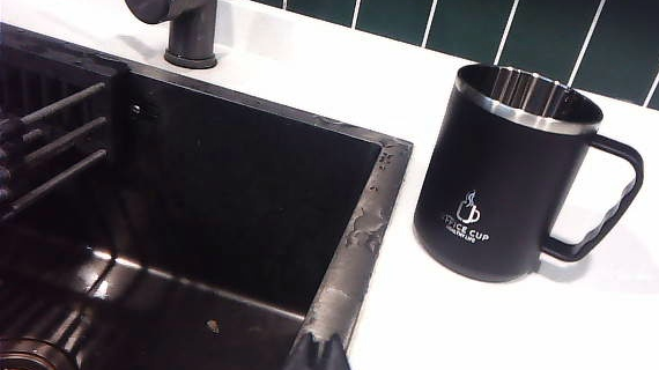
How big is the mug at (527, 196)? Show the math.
Real size ≈ 12.3 cm
Opposite edges: (502, 280), (562, 86)
Apparent size = √((562 − 502)² + (280 − 86)²) = 203 px
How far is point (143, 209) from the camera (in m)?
0.507
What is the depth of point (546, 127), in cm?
26.6
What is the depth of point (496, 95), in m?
0.328
